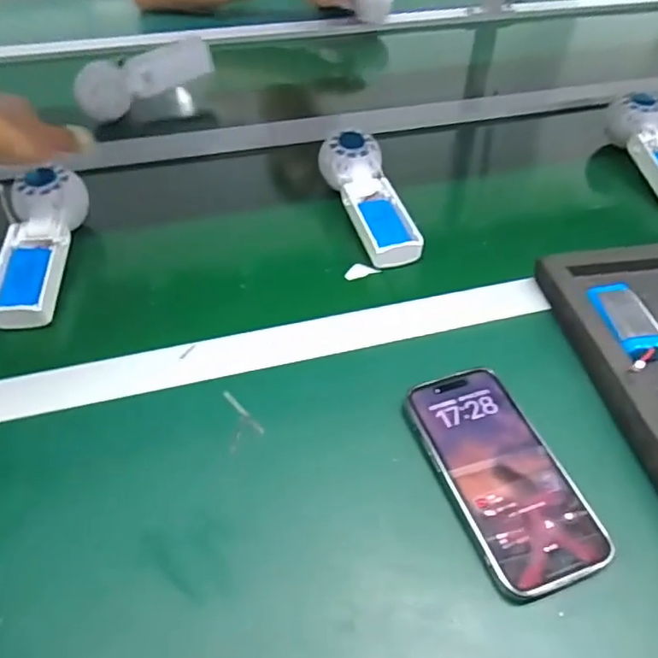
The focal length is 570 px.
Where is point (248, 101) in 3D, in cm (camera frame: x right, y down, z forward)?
(-17.9, -50.4, 125.7)

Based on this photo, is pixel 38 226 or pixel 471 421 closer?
pixel 471 421

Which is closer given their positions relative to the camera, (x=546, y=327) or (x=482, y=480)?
(x=482, y=480)

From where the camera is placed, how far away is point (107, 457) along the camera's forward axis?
0.365m

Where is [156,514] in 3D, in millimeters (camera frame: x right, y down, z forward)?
(-107, 115, 355)

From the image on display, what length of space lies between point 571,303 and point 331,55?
0.753m

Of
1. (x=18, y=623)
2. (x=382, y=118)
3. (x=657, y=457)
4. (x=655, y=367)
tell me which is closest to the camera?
(x=18, y=623)

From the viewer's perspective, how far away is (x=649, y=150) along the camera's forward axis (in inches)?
24.04

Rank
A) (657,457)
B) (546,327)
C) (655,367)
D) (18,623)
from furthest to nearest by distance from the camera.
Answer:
(546,327) → (655,367) → (657,457) → (18,623)

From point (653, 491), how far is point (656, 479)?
0.010 metres

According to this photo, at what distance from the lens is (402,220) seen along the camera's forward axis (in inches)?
20.87

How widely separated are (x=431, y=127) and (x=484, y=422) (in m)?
0.874

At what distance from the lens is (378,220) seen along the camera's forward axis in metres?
0.530

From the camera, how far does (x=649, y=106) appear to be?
62.9 centimetres

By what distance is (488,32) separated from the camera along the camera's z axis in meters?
0.999

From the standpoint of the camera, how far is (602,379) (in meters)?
0.412

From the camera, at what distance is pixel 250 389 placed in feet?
1.348

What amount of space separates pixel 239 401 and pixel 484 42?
0.898 meters

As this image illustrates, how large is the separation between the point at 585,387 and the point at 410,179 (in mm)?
824

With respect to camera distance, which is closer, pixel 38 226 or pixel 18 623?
pixel 18 623

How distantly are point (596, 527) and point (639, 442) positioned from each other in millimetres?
76

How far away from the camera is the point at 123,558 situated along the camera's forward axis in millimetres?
339

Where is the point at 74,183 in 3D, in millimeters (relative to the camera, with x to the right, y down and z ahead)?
(-236, -135, 528)
